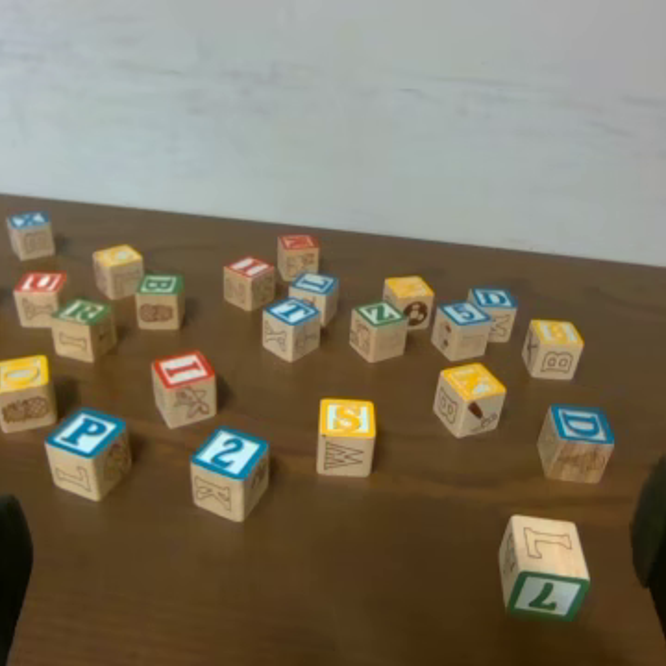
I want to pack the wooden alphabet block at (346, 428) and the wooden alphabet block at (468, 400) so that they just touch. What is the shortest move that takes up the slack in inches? 2.1 in
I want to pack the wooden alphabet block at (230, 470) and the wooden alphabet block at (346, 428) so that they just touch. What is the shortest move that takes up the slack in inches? 1.2 in
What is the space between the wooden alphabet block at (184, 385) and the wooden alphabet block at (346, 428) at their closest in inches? 2.5 in
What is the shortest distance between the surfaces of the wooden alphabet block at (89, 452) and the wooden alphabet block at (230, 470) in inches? 1.5 in
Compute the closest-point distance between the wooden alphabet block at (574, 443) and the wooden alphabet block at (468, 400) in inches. 1.0 in
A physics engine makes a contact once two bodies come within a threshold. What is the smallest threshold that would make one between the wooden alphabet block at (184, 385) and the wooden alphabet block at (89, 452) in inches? 1.4 in
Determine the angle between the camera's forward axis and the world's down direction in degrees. 57 deg
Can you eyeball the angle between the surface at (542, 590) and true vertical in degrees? 1 deg
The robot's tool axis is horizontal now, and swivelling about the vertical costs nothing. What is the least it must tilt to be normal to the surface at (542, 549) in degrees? 89 deg
